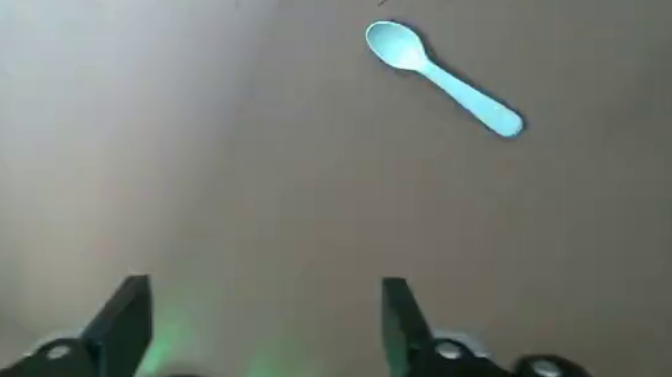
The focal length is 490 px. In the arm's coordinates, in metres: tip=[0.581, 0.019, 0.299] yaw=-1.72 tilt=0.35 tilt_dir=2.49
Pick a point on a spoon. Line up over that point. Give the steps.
Spoon: at (396, 44)
Spot straight below the gripper: (344, 47)
Error right in the picture: about 0.044 m
Error up in the picture: about 0.006 m
Picture right, in the arm's axes = (cos(yaw), sin(yaw)) = (cos(-1.72), sin(-1.72)) = (-0.149, -0.989)
Picture up, in the arm's axes = (-sin(yaw), cos(yaw)) = (0.989, -0.149)
Move = error right * picture right + error up * picture up = 0.044 * (-0.149, -0.989) + 0.006 * (0.989, -0.149) = (-0.001, -0.044) m
Target = tip + move = (0.581, 0.019) + (-0.001, -0.044) = (0.580, -0.025) m
Length of the move = sqrt((-0.001)^2 + (-0.044)^2) = 0.044 m
Lined up before moving (within 0.02 m)? 0.044 >= 0.02, so no
